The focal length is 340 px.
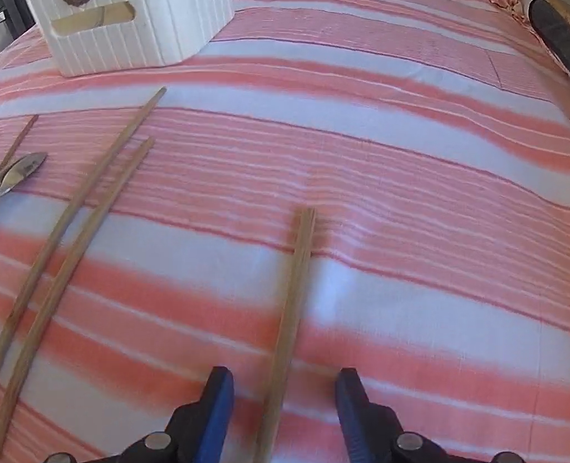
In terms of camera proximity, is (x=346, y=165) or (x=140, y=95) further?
(x=140, y=95)

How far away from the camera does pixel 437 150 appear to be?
0.179 metres

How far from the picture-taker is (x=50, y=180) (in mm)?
181

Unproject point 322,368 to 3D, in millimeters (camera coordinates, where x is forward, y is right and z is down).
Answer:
(120, 14, 51)

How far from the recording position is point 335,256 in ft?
0.475

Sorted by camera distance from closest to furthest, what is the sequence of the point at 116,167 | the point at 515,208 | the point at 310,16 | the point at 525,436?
the point at 525,436, the point at 515,208, the point at 116,167, the point at 310,16

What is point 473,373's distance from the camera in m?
0.114

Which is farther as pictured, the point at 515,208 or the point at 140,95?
the point at 140,95

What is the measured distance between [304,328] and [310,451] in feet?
0.155

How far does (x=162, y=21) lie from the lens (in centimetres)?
21.0

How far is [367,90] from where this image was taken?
0.209 metres

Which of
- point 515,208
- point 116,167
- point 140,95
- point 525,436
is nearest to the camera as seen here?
point 525,436

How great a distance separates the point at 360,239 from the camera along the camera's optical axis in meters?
0.149

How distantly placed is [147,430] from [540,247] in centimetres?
20.4

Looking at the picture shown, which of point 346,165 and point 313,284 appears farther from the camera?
point 346,165

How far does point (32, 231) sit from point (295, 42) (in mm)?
234

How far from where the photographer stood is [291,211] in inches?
6.22

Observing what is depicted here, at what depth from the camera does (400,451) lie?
0.209ft

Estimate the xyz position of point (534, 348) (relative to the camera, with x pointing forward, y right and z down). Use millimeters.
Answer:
(117, 113, 47)

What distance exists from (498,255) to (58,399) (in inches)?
8.40

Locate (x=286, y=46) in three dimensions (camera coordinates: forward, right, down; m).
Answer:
(0.246, 0.001, -0.150)

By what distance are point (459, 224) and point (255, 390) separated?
121 mm

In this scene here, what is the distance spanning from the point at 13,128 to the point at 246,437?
1.024ft
